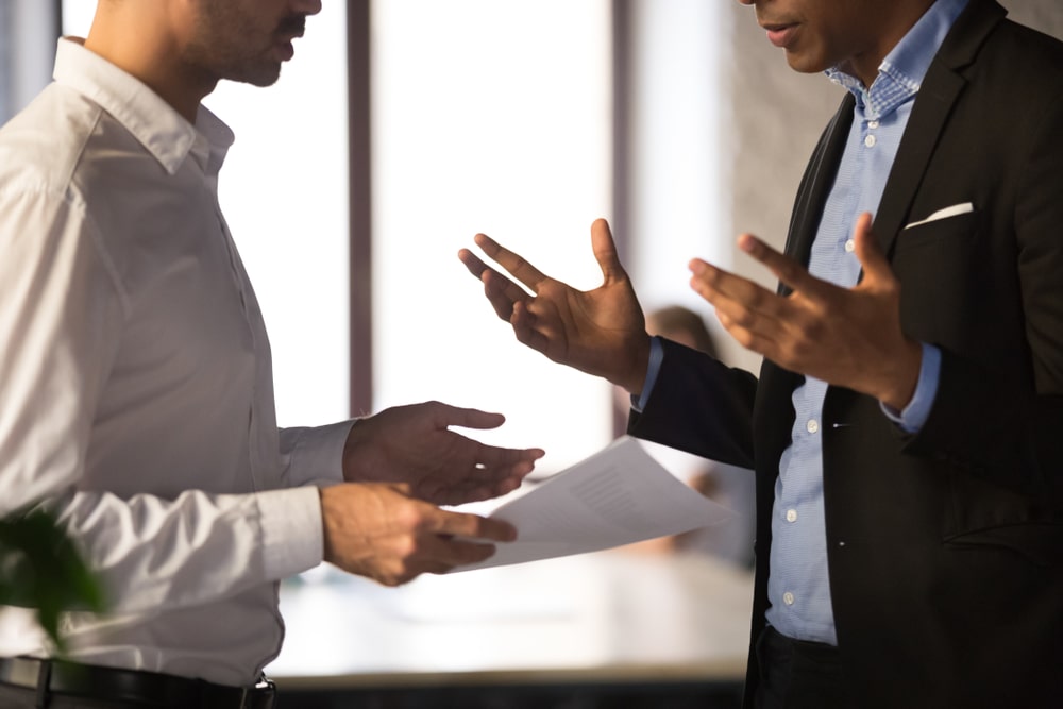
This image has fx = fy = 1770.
Q1. The white paper document at (601,508) is how far from the camera? Measure in m.
A1. The depth is 1.43 m.

